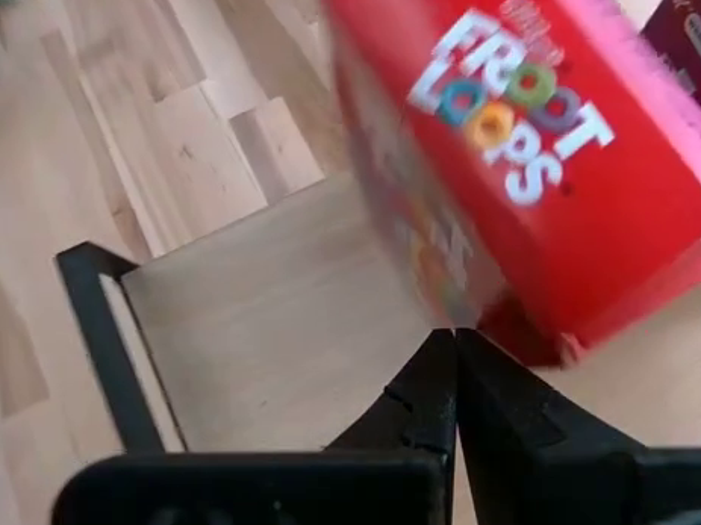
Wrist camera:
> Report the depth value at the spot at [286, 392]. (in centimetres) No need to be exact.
19 centimetres
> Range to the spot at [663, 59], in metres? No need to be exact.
0.14 metres
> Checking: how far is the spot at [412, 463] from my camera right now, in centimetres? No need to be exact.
3 centimetres
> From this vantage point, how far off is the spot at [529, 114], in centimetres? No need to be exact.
7 centimetres
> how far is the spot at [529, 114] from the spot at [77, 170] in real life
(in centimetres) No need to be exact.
39 centimetres
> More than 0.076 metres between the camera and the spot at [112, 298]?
yep
